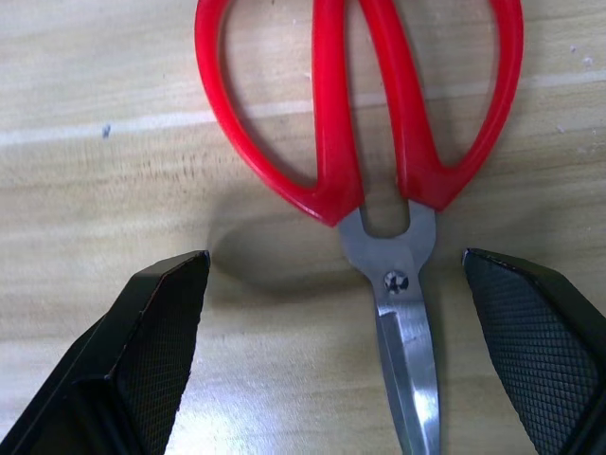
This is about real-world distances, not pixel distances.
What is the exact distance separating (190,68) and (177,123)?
0.018 m

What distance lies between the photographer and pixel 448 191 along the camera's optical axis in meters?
0.100

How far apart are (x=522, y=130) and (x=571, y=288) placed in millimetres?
54

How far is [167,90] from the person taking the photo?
0.113 m

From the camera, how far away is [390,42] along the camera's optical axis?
0.102 m

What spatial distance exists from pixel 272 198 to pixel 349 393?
60 millimetres

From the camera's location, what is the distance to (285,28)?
113 millimetres

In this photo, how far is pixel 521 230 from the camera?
0.105 m

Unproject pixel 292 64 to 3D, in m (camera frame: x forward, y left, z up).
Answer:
(0.112, 0.003, 0.050)

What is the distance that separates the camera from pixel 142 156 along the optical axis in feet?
0.368

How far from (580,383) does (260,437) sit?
8.0 centimetres

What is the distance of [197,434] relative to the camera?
0.106m

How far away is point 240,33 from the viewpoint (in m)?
0.112

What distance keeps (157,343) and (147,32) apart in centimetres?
9.7

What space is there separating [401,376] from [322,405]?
0.024 metres

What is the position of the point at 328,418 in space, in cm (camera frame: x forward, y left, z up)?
(10.4, -0.7, -5.3)

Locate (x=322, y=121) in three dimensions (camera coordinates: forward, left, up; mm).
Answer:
(103, -5, 30)

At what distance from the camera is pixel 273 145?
109 mm

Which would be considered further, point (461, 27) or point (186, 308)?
point (461, 27)

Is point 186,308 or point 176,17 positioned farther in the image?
point 176,17
